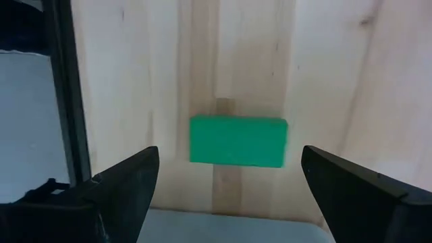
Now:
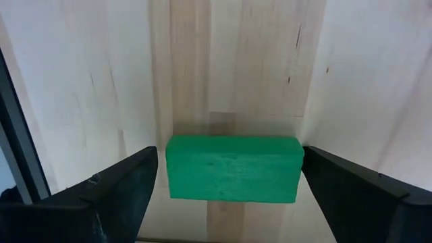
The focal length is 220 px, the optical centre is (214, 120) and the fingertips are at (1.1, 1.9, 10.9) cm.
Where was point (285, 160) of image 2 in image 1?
[275, 135]
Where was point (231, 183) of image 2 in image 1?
[236, 151]
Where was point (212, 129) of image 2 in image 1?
[218, 111]
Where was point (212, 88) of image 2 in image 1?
[219, 80]
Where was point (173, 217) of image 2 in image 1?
[185, 185]
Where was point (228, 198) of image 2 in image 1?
[234, 163]
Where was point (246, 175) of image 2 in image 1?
[246, 145]
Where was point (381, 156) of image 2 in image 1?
[343, 134]
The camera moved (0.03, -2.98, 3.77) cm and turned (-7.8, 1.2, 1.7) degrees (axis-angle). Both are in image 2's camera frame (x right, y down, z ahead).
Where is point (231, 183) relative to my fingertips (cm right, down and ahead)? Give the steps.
Same point in image 1: (236, 151)
Lens distortion: small
Corrected for the turn = (236, 151) rotated by (7.8, -1.2, -1.7) degrees = (232, 120)
Shift in y = 120 − 183 = -63 px
Pixels from centre = 120 − 120 = 0 px
Depth = (focal length × move down − pixels from centre × move ahead) / shift = (220 × (-2.98) − 0 × 3.77) / (-63) = (-655.6 − 0) / (-63) = -655.6 / (-63) = 10.4 cm
Right of the camera = (x − centre x) × depth / focal length = (231 − 214) × 10.4 / 220 = 0.8 cm
Down from the camera = (y − centre y) × depth / focal length = (183 − 120) × 10.4 / 220 = 3.0 cm
Offset = (right, down, depth) − fingertips = (0.8, 3.0, 10.4) − (1.1, 1.9, 10.9) = (-0.3, 1.1, -0.5) cm
Would the fingertips close on that exact spot? yes
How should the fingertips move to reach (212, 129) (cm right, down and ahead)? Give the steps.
Same point in image 1: (218, 111)
Lens distortion: small
Corrected for the turn = (218, 111) rotated by (7.8, -1.2, -1.7) degrees = (213, 81)
Shift in y = 81 − 129 = -48 px
Pixels from centre = 81 − 120 = -39 px
Depth = (focal length × move down − pixels from centre × move ahead) / shift = (220 × (-2.98) − (-39) × 3.77) / (-48) = (-655.6 − (-147.03)) / (-48) = -508.57 / (-48) = 10.6 cm
Right of the camera = (x − centre x) × depth / focal length = (212 − 214) × 10.6 / 220 = -0.1 cm
Down from the camera = (y − centre y) × depth / focal length = (129 − 120) × 10.6 / 220 = 0.4 cm
Offset = (right, down, depth) − fingertips = (-0.1, 0.4, 10.6) − (1.1, 1.9, 10.9) = (-1.2, -1.5, -0.3) cm
Would the fingertips close on that exact spot? maybe
